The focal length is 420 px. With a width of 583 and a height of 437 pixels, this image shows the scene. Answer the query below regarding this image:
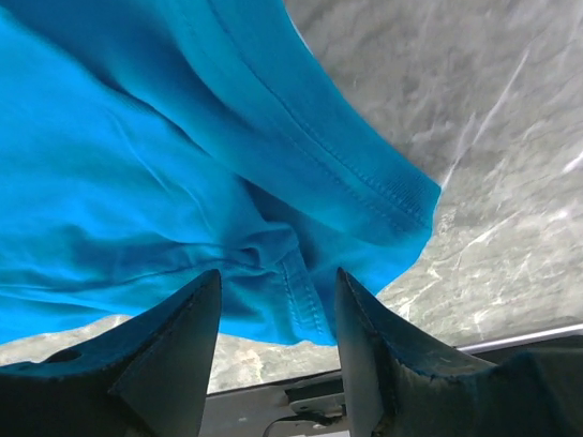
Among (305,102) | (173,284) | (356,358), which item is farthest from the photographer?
(173,284)

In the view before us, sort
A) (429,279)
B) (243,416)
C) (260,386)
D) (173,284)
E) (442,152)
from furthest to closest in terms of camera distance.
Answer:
1. (243,416)
2. (260,386)
3. (429,279)
4. (173,284)
5. (442,152)

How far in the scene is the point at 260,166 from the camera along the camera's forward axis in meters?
0.132

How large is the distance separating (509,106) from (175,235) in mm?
120

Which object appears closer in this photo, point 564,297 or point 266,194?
point 266,194

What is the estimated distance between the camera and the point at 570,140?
0.142 m

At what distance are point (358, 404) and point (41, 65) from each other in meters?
0.115

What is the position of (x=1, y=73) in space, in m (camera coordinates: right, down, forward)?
(-0.076, -0.038, 0.110)

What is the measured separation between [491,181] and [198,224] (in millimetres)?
108

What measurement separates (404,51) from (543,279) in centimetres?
15.3

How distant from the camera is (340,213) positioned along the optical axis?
0.481 feet

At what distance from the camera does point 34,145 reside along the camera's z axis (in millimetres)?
126

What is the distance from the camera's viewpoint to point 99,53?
4.25 inches

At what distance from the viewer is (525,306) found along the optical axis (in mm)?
229

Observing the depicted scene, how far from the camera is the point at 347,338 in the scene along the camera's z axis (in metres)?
0.111

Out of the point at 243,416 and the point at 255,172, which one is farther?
the point at 243,416

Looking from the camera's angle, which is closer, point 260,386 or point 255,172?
point 255,172

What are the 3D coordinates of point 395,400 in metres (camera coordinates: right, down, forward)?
(0.016, 0.028, 0.063)

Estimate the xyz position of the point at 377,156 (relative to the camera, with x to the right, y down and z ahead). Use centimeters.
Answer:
(2.8, -2.0, 13.6)

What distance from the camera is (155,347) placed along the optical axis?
8.1cm

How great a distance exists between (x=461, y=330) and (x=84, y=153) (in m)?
0.218

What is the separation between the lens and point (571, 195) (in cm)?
16.3

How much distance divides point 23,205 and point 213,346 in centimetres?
8.1
